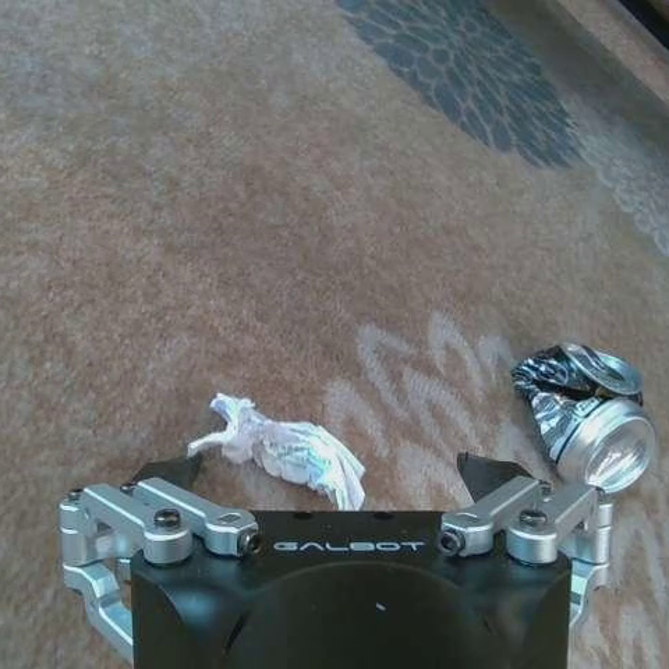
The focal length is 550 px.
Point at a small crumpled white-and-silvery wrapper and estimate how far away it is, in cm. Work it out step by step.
Pixel: (282, 450)
Endpoints: (274, 477), (294, 423)
Size in pixels = √((294 − 274)² + (477 − 423)²) = 58 px
True size ≈ 2.3 cm
Depth = focal length × true size ÷ size in pixels = 550 × 2.3 ÷ 58 = 21.8 cm
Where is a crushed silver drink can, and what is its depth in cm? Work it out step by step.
Pixel: (590, 411)
Endpoints: (559, 344), (626, 487)
Size in pixels = √((626 − 559)² + (487 − 344)²) = 158 px
True size ≈ 9.1 cm
Depth = focal length × true size ÷ size in pixels = 550 × 9.1 ÷ 158 = 31.7 cm
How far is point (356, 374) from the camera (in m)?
0.28
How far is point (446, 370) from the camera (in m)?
0.32
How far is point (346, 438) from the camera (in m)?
0.26
